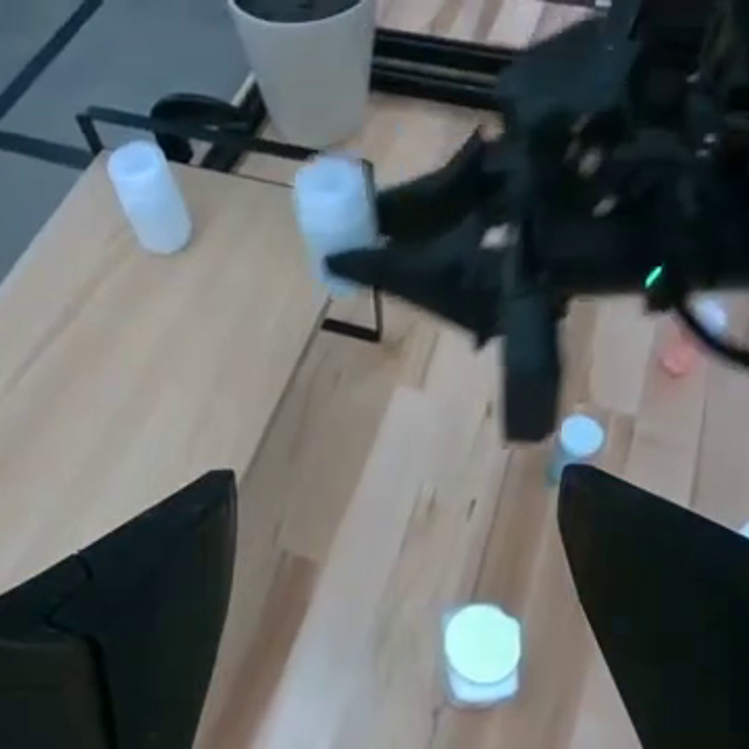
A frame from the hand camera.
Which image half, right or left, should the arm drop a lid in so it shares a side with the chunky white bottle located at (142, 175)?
Left.
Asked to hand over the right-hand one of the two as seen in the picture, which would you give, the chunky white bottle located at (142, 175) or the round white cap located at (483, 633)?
The round white cap.
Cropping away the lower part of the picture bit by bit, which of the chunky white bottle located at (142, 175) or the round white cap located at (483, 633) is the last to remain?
The chunky white bottle.
